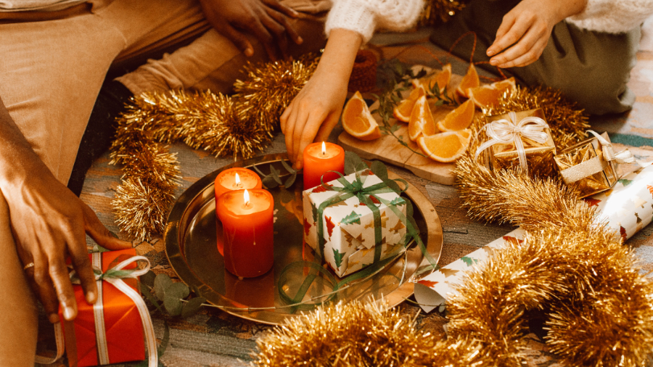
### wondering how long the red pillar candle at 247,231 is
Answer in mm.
Approx. 103 mm

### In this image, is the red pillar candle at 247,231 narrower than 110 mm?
Yes

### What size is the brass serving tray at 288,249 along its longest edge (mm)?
Approx. 340 mm

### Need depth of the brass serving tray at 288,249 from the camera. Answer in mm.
Approx. 765 mm

